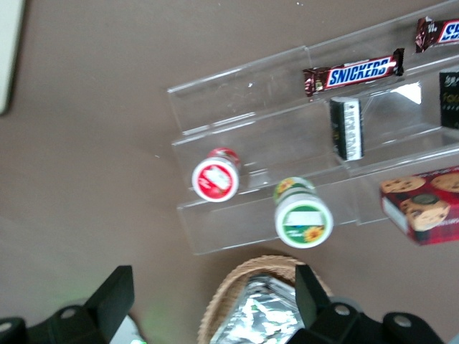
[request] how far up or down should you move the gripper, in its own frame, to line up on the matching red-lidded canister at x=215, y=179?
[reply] up 20 mm
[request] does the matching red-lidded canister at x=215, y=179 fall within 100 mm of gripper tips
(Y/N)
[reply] N
